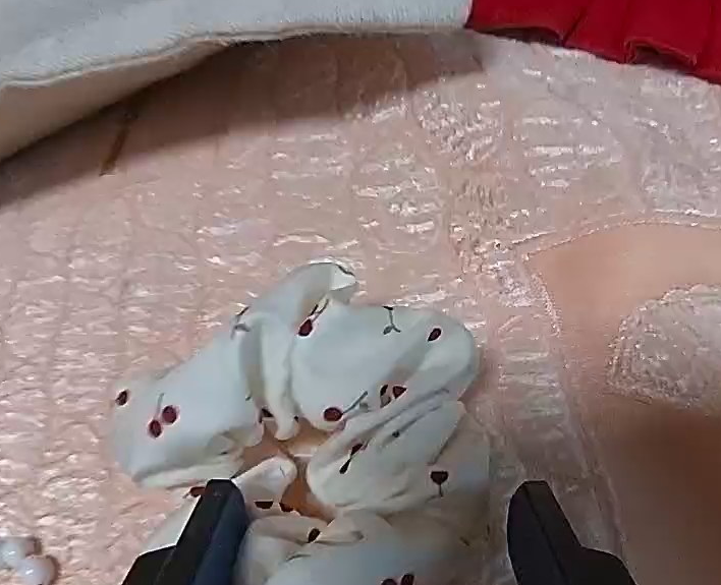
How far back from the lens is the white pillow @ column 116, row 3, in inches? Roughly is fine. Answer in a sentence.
The z-distance from the camera to the white pillow @ column 116, row 3 is 7 in.
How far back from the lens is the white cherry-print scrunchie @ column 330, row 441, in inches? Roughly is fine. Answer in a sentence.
The z-distance from the camera to the white cherry-print scrunchie @ column 330, row 441 is 5 in.
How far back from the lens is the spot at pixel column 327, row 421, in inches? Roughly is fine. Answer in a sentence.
The z-distance from the camera to the spot at pixel column 327, row 421 is 4 in.
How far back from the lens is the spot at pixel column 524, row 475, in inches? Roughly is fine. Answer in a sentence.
The z-distance from the camera to the spot at pixel column 524, row 475 is 5 in.
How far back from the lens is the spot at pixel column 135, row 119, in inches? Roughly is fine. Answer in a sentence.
The z-distance from the camera to the spot at pixel column 135, row 119 is 10 in.
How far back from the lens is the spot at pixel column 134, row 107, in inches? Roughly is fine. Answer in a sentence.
The z-distance from the camera to the spot at pixel column 134, row 107 is 11 in.
